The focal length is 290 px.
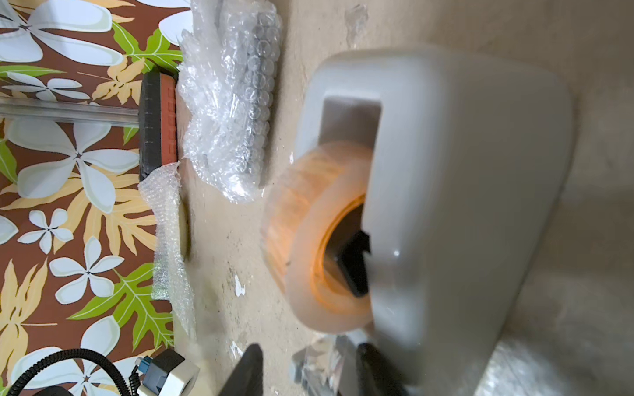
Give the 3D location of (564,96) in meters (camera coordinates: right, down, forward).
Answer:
(0.061, -0.023, 0.074)

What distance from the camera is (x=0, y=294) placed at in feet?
2.033

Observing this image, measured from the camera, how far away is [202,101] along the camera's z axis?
22.5 centimetres

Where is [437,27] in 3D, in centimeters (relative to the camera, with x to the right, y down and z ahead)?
(4.3, -5.7, 10.6)

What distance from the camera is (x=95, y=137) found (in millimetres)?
744

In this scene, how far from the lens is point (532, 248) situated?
0.082 metres

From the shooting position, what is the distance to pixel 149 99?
559mm

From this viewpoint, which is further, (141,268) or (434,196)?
(141,268)

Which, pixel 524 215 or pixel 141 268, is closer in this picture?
pixel 524 215

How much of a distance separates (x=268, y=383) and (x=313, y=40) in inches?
9.70

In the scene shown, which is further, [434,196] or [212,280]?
[212,280]

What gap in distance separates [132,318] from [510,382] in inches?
35.01

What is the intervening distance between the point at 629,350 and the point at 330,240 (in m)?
0.073

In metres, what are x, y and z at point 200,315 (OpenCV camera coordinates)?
(-0.186, 0.174, 0.465)

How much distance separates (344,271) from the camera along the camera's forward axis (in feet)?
0.241

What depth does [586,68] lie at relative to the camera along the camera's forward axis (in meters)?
0.074

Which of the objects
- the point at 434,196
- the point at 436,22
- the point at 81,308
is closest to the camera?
the point at 434,196

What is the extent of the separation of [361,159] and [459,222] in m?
0.024

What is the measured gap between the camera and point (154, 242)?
0.800 metres

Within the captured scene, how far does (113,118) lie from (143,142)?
0.948ft

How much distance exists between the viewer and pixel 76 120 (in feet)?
2.362

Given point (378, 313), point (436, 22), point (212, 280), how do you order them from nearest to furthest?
1. point (378, 313)
2. point (436, 22)
3. point (212, 280)
